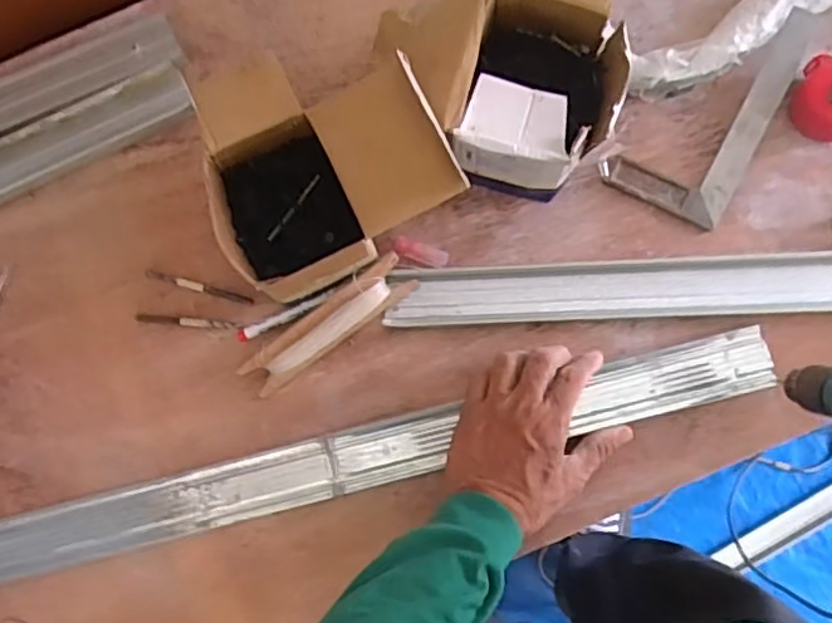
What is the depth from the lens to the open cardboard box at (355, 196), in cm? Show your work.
Edge pixels: (209, 211), (429, 102)
Real span across the view ≈ 19.9 cm
Apparent span = sqrt((429 - 209)^2 + (211 - 102)^2) = 246 px
Focal length ≈ 720 px
Distance = focal length * real span / apparent span = 720 * 19.9 / 246 = 58.2 cm
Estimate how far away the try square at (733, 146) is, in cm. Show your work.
Edge pixels: (794, 9), (685, 221)
Real span across the view ≈ 20.2 cm
Apparent span = sqrt((794 - 685)^2 + (221 - 9)^2) = 238 px
Distance = focal length * real span / apparent span = 720 * 20.2 / 238 = 61.1 cm
